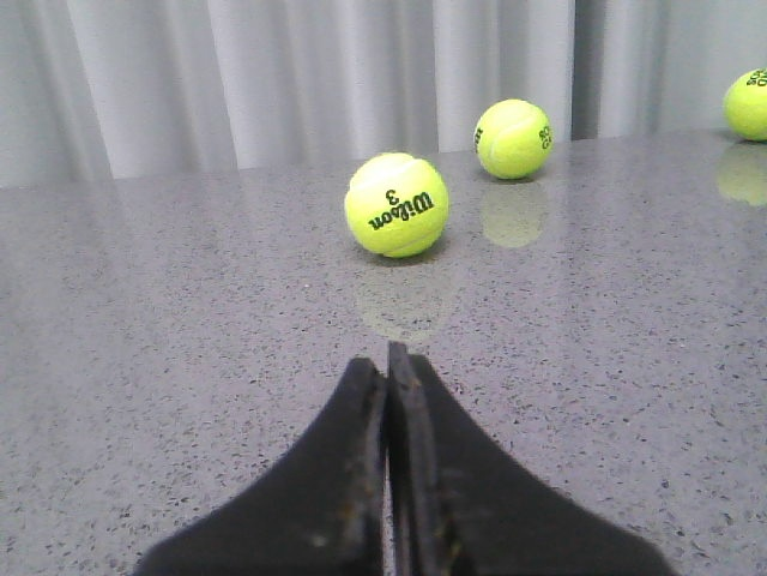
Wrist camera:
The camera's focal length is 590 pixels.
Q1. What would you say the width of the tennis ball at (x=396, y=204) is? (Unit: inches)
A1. around 2.6 inches

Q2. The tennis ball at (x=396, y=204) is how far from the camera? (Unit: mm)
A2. around 361 millimetres

